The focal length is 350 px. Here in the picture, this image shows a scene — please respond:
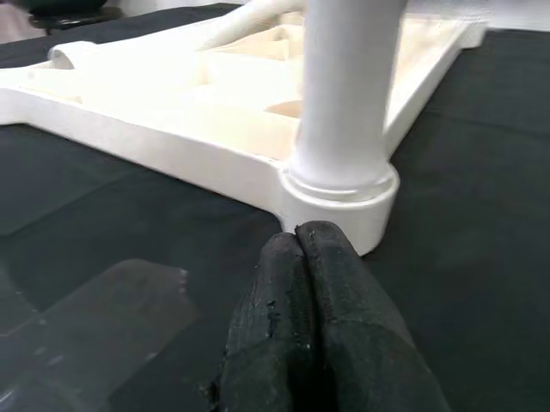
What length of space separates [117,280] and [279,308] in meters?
0.12

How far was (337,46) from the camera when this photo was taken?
0.365ft

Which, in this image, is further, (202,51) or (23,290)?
(202,51)

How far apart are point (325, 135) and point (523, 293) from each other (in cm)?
10.4

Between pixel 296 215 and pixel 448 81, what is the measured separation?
28.5cm

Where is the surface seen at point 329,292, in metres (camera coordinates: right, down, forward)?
(0.010, 0.016, 0.065)

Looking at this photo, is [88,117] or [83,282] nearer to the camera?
[83,282]

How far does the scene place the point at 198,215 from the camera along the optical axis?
0.623ft

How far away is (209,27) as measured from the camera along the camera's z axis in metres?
0.35

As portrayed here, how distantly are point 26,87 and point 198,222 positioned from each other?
0.672 ft

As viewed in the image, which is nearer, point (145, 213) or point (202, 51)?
point (145, 213)

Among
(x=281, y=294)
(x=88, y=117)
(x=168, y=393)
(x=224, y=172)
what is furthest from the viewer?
(x=88, y=117)

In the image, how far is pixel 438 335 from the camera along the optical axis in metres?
0.13

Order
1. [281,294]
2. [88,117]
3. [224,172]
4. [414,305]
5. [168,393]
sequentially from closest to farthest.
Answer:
[281,294] < [168,393] < [414,305] < [224,172] < [88,117]

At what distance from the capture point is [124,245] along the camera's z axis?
0.17 metres

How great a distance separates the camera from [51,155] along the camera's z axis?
9.79 inches

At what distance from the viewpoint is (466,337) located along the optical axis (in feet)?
0.42

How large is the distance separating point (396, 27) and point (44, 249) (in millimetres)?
182

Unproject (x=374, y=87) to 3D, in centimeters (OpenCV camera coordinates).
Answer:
(3.3, -4.0, 11.9)

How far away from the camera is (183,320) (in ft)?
0.45

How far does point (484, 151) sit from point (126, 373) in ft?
0.80

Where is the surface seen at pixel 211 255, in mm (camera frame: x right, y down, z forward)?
(-31, 23, 165)

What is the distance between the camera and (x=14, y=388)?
0.379 ft
